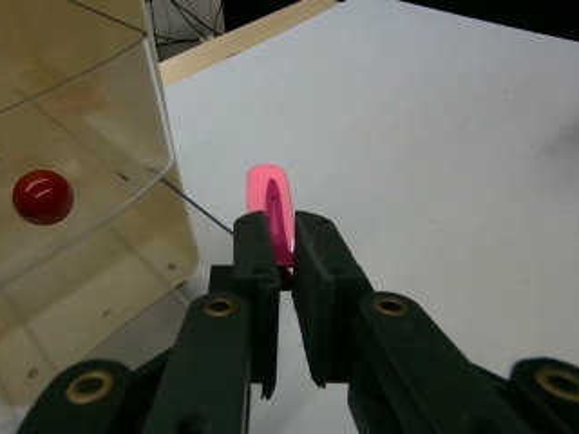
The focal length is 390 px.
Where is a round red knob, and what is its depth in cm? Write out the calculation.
Location: (44, 198)
Edge pixels: (43, 170), (43, 225)
Apparent size = 225 − 170 = 55 px
True size ≈ 1.7 cm
Depth = focal length × true size / apparent size = 390 × 1.7 / 55 = 12.1 cm
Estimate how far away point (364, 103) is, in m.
0.40
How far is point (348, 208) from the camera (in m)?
0.30
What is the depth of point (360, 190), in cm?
31.1
